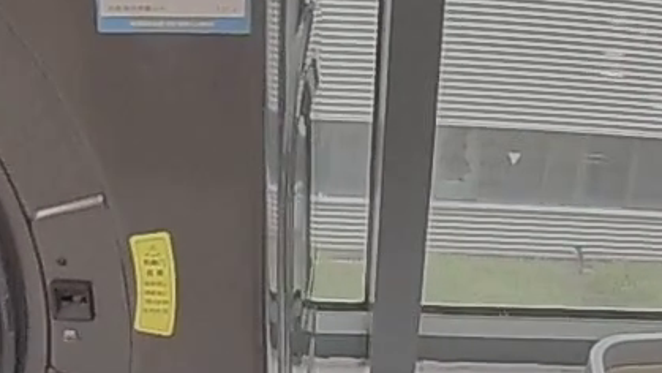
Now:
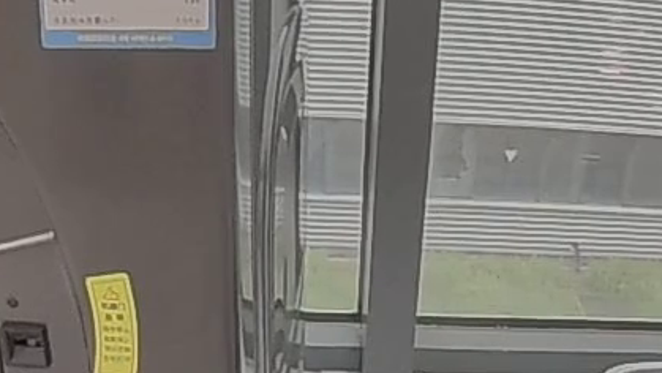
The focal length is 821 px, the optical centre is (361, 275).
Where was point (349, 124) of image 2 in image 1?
[356, 126]
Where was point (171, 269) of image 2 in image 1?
[208, 230]
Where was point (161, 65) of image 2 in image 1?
[203, 49]
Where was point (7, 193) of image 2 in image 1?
[60, 161]
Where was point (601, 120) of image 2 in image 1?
[598, 116]
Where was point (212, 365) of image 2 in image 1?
[242, 316]
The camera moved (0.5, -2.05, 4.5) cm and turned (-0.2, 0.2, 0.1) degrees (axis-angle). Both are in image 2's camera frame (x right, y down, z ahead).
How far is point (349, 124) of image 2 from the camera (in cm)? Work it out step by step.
Same point in image 1: (356, 126)
Lens distortion: small
Without the rotation = (356, 126) rotated by (0.2, -0.2, -0.1) degrees = (353, 123)
Shift in x = 353 − 349 = 4 px, too small to triangulate
Estimated depth ≈ 106.8 cm
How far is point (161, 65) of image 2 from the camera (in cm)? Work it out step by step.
Same point in image 1: (203, 49)
Lens distortion: too large to triangulate
Estimated depth ≈ 29.5 cm
